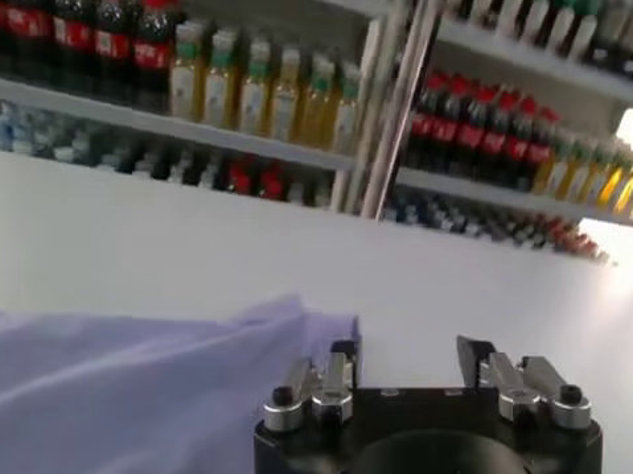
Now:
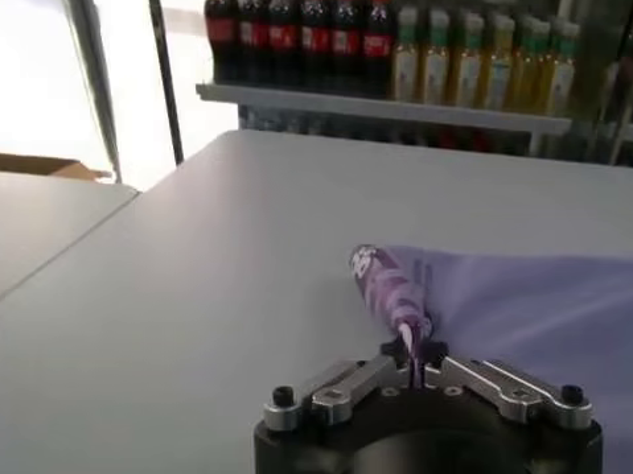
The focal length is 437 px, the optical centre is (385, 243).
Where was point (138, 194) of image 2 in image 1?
out of view
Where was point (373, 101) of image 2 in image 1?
[143, 113]
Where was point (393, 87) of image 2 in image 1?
[169, 102]
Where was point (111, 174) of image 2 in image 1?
out of view
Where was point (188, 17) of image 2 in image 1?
out of view
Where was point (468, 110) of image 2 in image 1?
[256, 138]
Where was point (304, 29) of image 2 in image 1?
[57, 21]
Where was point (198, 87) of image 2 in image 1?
out of view
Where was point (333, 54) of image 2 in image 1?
[98, 56]
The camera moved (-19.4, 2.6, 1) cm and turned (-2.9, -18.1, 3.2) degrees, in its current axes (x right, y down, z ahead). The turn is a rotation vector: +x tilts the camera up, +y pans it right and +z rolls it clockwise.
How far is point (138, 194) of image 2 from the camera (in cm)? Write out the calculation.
In image 1: out of view, so can't triangulate
Depth by eye ≈ 38.5 cm
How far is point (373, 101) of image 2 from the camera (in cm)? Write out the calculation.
In image 1: (143, 113)
Lens distortion: small
Corrected for the turn = (143, 113) rotated by (2.9, 18.1, -3.2) degrees = (292, 113)
Parallax in x = 292 - 373 = -81 px
Pixels from centre = 292 - 385 = -93 px
Depth = (focal length * move right - pixels from centre * move ahead) / parallax = (437 * (-19.4) - (-93) * 1) / (-81) = (-8477.8 - (-93)) / (-81) = -8384.8 / (-81) = 103.5 cm
